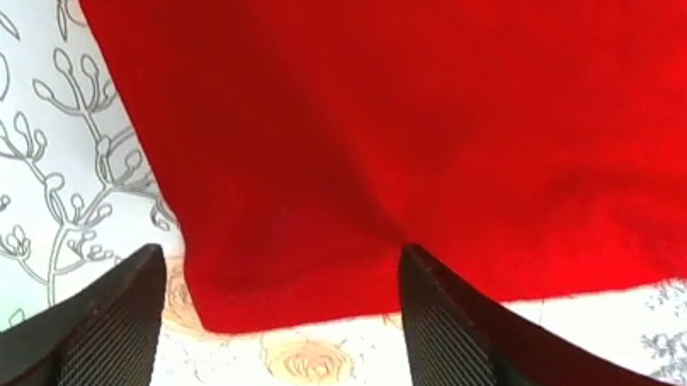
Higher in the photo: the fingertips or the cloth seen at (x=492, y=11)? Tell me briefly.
The cloth seen at (x=492, y=11) is higher in the photo.
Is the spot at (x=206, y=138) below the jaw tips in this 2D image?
No.
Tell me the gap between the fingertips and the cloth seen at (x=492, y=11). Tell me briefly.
I'd put it at 6.8 centimeters.
